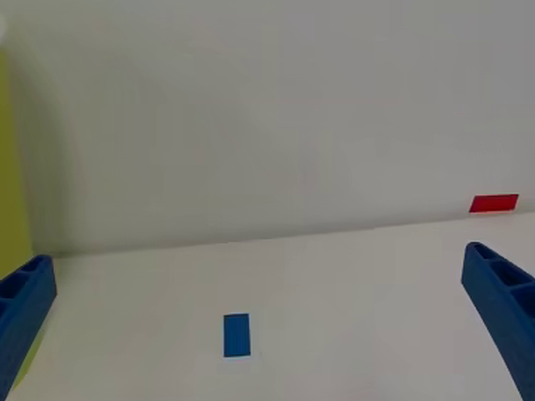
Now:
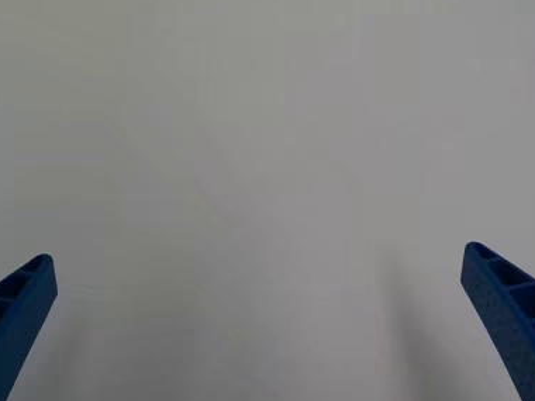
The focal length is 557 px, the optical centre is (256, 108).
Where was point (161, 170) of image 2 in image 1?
out of view
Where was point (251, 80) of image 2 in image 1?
out of view
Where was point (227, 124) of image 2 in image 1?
out of view
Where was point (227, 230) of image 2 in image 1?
out of view
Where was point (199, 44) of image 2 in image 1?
out of view
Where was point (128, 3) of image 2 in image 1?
out of view
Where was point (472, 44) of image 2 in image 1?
out of view
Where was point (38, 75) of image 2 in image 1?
out of view
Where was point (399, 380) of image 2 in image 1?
out of view
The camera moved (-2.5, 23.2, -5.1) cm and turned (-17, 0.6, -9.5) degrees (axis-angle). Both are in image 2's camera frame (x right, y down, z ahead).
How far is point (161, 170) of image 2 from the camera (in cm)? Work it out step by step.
Match in image 1: out of view, so can't triangulate
Depth by eye ~ 23.3 cm
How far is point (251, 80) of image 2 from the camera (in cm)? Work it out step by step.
Match in image 1: out of view, so can't triangulate
Depth by eye ~ 28.3 cm
